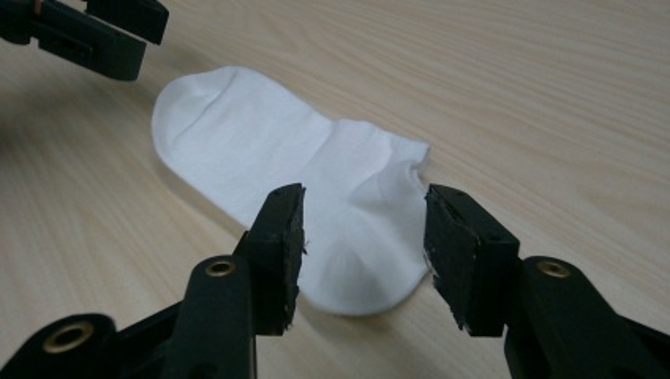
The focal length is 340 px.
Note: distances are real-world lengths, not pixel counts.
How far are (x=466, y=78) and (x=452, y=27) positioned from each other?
0.190ft

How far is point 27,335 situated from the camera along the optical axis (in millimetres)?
147

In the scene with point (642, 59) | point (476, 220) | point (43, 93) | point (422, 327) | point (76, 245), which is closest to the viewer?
point (476, 220)

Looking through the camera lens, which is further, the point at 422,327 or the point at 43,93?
the point at 43,93

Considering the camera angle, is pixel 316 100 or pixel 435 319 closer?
pixel 435 319

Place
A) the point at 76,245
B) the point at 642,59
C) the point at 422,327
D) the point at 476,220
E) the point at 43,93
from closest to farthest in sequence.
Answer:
1. the point at 476,220
2. the point at 422,327
3. the point at 76,245
4. the point at 642,59
5. the point at 43,93

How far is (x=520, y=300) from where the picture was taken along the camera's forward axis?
0.06 metres

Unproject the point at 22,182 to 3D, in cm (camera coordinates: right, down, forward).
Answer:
(-18.1, -0.5, 19.8)

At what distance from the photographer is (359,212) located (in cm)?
16.2

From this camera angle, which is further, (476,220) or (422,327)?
(422,327)

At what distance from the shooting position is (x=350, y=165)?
0.570 feet

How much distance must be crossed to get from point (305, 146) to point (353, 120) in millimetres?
29

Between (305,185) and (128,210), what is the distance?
0.314 ft

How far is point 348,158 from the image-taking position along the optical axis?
6.91 inches

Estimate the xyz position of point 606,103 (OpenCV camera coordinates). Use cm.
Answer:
(15.8, -5.0, 19.7)

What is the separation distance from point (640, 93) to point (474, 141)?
0.11 meters

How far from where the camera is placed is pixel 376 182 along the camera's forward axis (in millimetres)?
164

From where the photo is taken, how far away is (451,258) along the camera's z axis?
7.8 centimetres

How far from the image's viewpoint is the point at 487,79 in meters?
0.22

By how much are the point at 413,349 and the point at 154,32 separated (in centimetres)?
22.6

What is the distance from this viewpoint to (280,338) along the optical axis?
139 mm

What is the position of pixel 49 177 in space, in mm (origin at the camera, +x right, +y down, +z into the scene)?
(-166, -7, 198)

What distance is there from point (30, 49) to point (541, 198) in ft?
1.27
